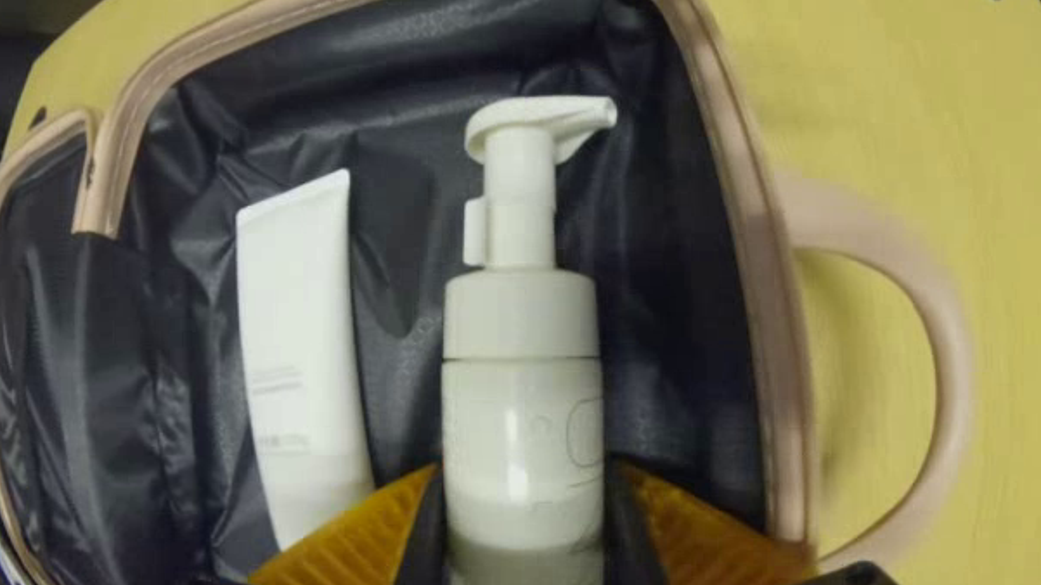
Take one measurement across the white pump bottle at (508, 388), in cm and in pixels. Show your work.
Physical size ~ 3.5 cm
Opposite edges: (442, 387), (603, 391)
Apparent size = sqrt((603 - 442)**2 + (391 - 387)**2) = 161 px
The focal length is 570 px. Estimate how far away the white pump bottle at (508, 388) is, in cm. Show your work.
Depth = focal length * physical size / apparent size = 570 * 3.5 / 161 = 12.4 cm
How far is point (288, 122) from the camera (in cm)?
20.2
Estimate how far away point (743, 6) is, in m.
0.26
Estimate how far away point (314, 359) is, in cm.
18.0
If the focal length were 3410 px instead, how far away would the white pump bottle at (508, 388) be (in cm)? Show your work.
Depth = focal length * physical size / apparent size = 3410 * 3.5 / 161 = 74.1 cm
